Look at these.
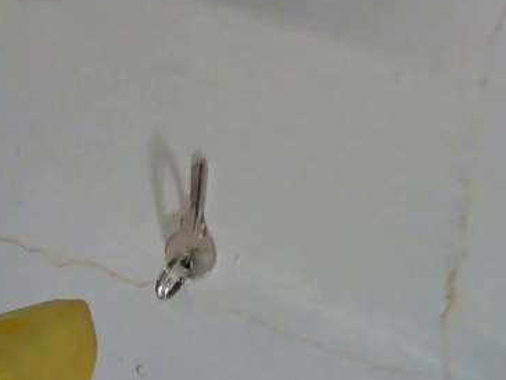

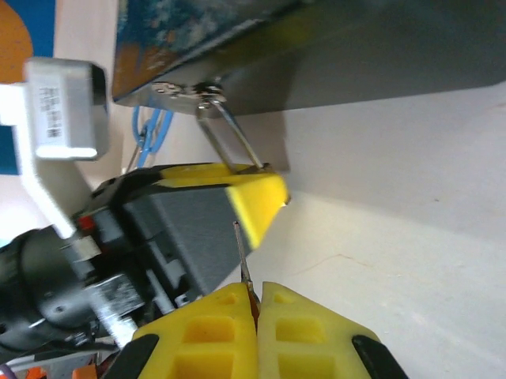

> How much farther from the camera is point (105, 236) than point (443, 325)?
21 millimetres
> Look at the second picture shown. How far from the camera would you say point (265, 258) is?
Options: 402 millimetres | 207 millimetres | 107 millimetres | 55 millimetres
207 millimetres
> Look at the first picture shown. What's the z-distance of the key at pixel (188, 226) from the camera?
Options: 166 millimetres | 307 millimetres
166 millimetres
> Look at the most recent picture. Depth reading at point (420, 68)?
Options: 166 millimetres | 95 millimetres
95 millimetres
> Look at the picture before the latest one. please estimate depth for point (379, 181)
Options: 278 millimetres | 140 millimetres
140 millimetres
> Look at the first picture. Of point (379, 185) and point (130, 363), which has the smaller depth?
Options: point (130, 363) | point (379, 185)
point (379, 185)
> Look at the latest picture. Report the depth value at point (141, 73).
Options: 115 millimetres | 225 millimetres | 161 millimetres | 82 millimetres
161 millimetres
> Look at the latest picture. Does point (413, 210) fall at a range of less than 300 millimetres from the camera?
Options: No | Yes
Yes
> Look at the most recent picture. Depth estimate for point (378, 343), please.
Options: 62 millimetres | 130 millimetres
62 millimetres
